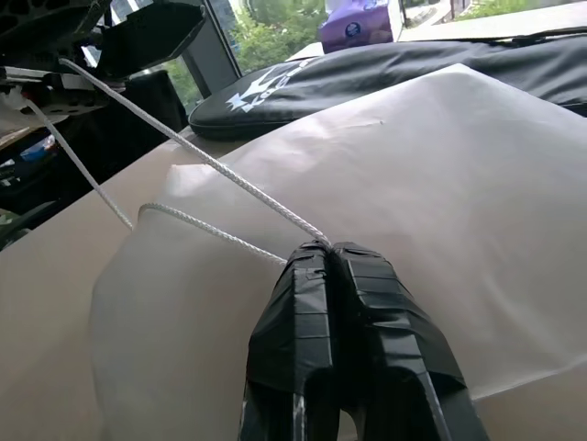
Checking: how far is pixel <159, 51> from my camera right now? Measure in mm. 172 millimeters
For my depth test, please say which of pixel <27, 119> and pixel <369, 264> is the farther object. pixel <27, 119>
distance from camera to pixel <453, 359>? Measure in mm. 61 millimeters
